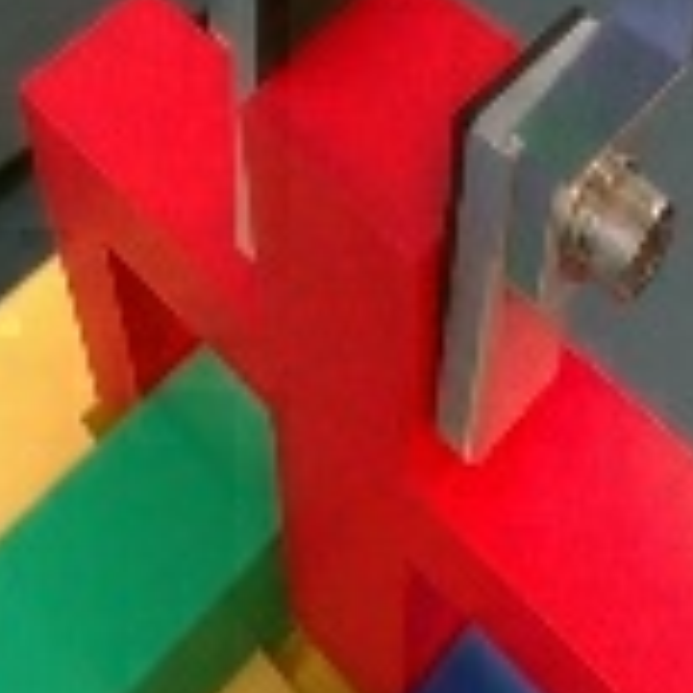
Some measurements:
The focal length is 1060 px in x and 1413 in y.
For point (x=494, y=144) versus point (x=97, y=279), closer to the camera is point (x=494, y=144).
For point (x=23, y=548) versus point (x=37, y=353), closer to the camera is point (x=23, y=548).
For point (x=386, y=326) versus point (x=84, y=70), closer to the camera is point (x=386, y=326).
